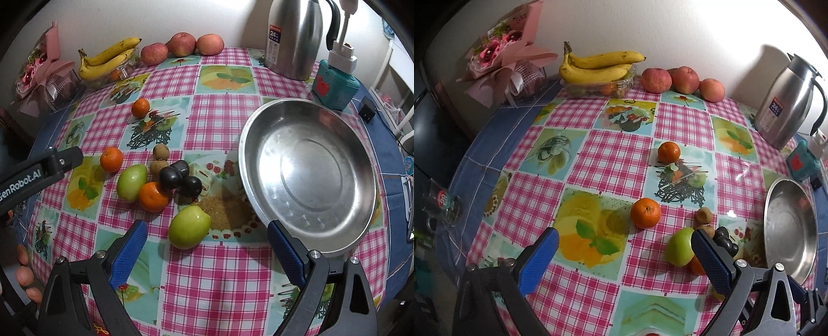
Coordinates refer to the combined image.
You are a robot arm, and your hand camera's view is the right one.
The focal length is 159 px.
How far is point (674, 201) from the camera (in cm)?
23.0
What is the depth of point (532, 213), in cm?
22.8
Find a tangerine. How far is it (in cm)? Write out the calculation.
Pixel: (645, 212)
Endpoints: (646, 197), (646, 229)
Size in the image = 229 - 197 = 32 px
Physical size ≈ 4.0 cm
Depth = focal length · physical size / size in the image = 159 · 4.0 / 32 = 19.9 cm
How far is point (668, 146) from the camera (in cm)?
24.0
